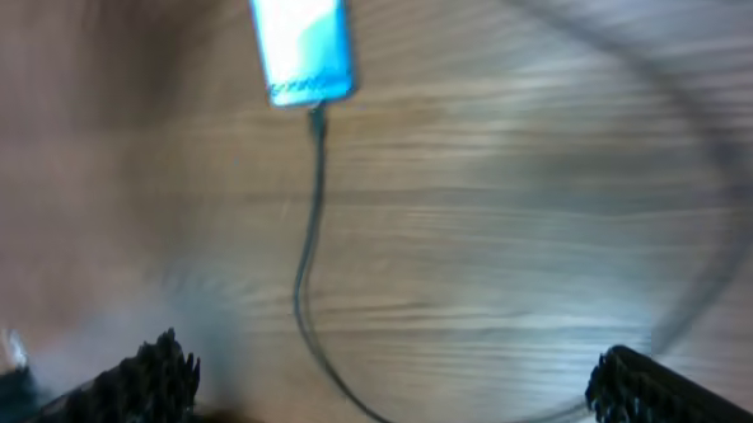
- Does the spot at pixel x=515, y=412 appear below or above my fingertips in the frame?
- In the frame, the spot at pixel x=515, y=412 is below the fingertips.
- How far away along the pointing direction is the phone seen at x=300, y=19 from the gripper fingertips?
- About 0.250 m.
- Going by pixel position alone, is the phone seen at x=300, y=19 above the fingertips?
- Yes.
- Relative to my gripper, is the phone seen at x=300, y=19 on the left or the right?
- That's left.
